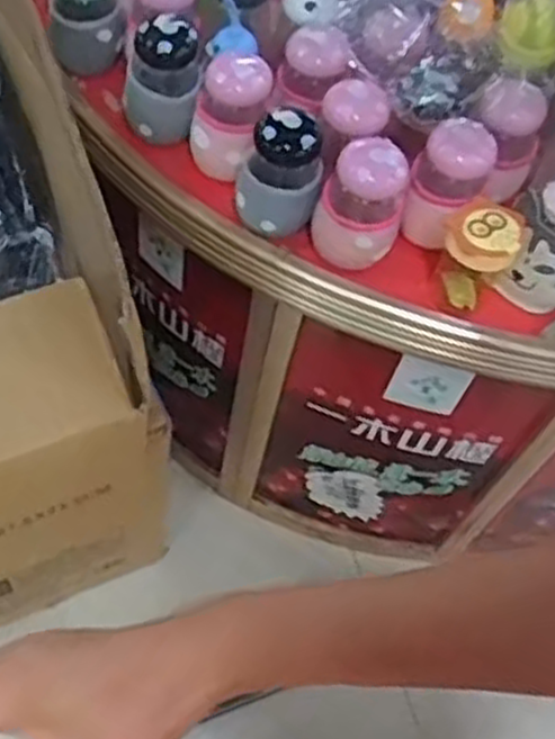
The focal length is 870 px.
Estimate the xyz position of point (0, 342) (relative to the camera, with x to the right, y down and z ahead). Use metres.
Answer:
(-0.265, -0.026, 0.815)

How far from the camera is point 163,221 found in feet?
3.353

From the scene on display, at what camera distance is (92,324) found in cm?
83.7

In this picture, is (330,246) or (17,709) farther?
(330,246)

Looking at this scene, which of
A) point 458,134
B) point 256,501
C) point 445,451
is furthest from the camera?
point 256,501

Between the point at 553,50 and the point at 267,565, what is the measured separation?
0.962m

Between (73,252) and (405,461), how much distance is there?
0.556 metres

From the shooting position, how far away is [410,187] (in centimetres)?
94.9

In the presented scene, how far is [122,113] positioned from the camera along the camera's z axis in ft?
3.509

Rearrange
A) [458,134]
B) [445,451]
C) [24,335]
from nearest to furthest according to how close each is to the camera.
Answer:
[24,335]
[458,134]
[445,451]

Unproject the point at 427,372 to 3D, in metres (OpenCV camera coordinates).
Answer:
(0.179, 0.005, 1.064)

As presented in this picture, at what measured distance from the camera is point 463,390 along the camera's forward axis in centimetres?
106.8

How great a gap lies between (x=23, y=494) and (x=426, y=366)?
49.4 centimetres

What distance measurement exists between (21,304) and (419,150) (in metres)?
0.435

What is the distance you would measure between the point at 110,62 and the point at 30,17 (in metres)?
0.111

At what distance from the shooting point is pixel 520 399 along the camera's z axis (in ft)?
3.379

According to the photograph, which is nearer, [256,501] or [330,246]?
[330,246]

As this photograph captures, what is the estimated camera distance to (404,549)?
59.30 inches

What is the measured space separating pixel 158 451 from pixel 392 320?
1.081 ft

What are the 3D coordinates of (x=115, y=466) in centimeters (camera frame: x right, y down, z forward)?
(-16.5, 9.8, 87.2)

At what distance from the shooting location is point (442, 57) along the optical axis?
92.2 centimetres

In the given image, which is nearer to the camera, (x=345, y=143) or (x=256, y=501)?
(x=345, y=143)

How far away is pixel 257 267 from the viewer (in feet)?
3.228
